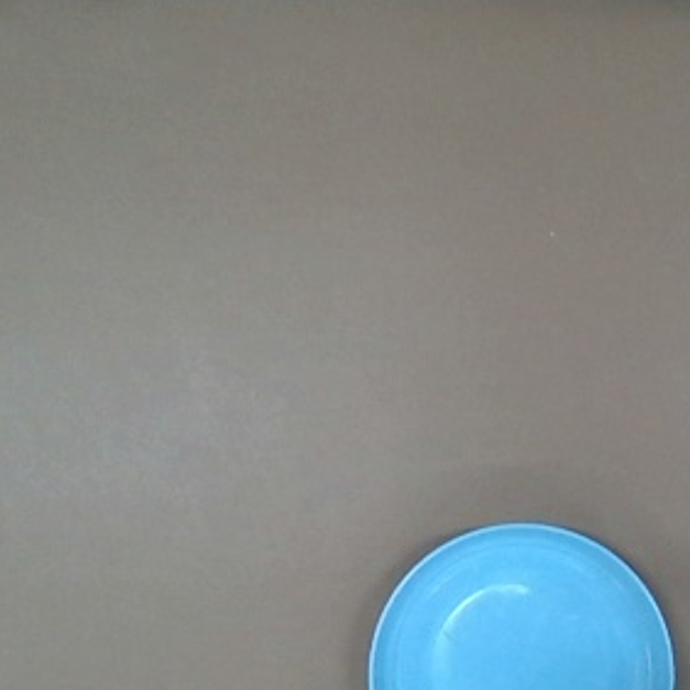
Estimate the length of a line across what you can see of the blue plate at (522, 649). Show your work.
Actual size ~ 19.9 cm
Edge pixels: (370, 676), (674, 676)
Size in the image = 674 - 370 = 304 px
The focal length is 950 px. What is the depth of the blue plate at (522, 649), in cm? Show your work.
Distance from the camera = focal length * actual size / size in the image = 950 * 19.9 / 304 = 62.2 cm
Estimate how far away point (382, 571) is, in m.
0.643
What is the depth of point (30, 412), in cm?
63.8
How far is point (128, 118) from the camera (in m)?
0.644
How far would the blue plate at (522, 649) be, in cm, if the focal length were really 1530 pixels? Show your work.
Distance from the camera = focal length * actual size / size in the image = 1530 * 19.9 / 304 = 100.2 cm
